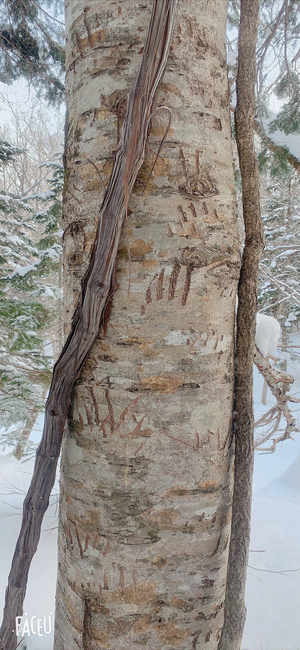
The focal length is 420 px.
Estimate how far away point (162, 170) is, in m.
0.647
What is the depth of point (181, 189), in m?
0.654
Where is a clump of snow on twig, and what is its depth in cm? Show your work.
Pixel: (266, 334)
Opposite edges: (265, 314), (267, 355)
Span in the image = √((267 − 265)² + (355 − 314)²) = 41 px
Physical span ≈ 11.2 cm
Depth = focal length × physical span ÷ span in the image = 420 × 11.2 ÷ 41 = 114.7 cm
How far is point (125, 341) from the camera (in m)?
0.648
